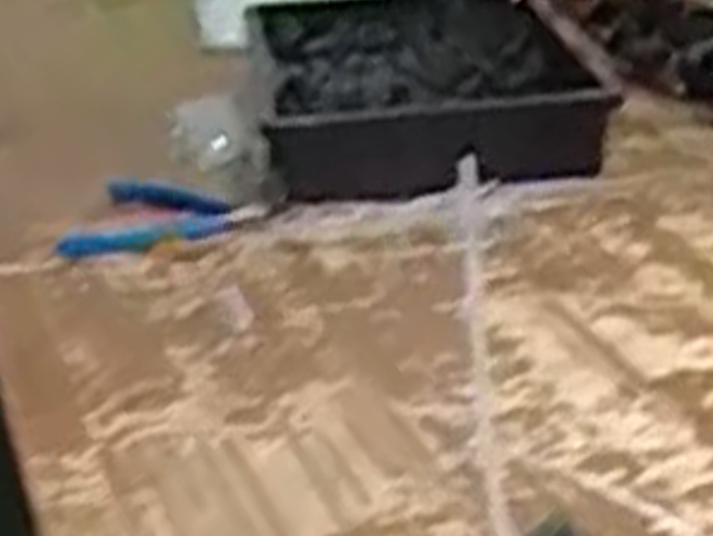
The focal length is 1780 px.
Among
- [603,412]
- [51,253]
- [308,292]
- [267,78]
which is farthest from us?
[267,78]

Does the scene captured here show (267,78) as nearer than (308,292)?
No

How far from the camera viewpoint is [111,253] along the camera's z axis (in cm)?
116.5

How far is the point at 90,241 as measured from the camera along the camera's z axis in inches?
46.31

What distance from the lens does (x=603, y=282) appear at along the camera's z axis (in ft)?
3.392

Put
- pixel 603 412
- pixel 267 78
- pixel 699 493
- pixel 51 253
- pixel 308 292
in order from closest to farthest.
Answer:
pixel 699 493 → pixel 603 412 → pixel 308 292 → pixel 51 253 → pixel 267 78

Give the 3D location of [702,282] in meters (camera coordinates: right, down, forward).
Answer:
(0.200, 0.008, 1.019)

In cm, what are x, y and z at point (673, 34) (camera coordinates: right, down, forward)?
(25.6, -18.9, 143.4)

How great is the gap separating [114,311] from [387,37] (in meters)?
0.455

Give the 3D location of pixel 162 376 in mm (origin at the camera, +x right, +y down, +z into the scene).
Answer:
(-103, 57, 948)

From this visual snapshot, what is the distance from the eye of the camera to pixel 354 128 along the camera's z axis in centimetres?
121.4

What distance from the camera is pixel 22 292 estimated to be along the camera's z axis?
107.6cm

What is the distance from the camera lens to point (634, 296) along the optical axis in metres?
1.011

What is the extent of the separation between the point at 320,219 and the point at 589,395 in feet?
0.988

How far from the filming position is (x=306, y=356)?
97.1 cm

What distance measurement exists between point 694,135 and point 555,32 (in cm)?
16.9

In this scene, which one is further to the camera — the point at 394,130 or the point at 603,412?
the point at 394,130

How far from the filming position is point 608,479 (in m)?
0.812

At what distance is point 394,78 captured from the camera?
1362 mm

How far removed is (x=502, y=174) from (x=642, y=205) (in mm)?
101

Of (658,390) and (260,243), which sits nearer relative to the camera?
(658,390)

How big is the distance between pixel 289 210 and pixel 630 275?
244mm

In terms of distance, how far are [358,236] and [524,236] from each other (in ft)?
0.341
